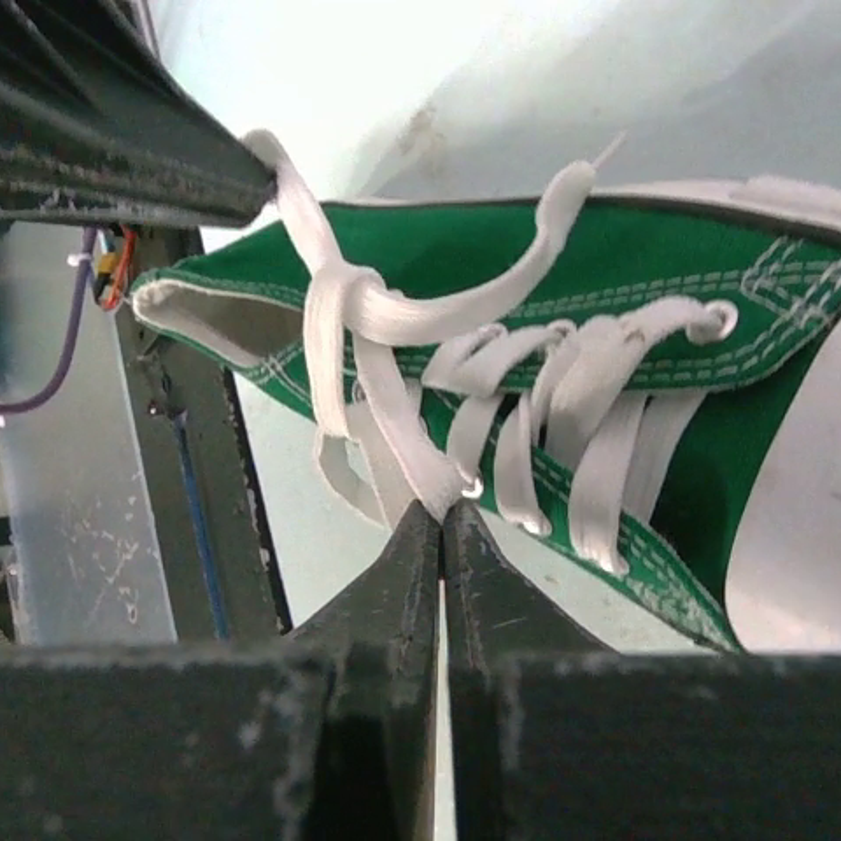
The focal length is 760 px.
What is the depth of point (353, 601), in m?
0.094
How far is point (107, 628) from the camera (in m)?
0.527
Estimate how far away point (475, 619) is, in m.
0.086
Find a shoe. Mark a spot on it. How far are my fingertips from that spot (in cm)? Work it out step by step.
Where the fingertips would meet: pixel (440, 512), depth ≈ 14.9 cm
Shoe: pixel (740, 377), depth ≈ 12.9 cm
Forward = object depth - fingertip depth = 12.9 - 14.9 = -2.0 cm
Right of the fingertips ≈ 5.1 cm
Down from the fingertips ≈ -2.5 cm
Total distance = √(forward² + right² + down²) = √((-2.0)² + 5.1² + (-2.5)²) = 6.0 cm
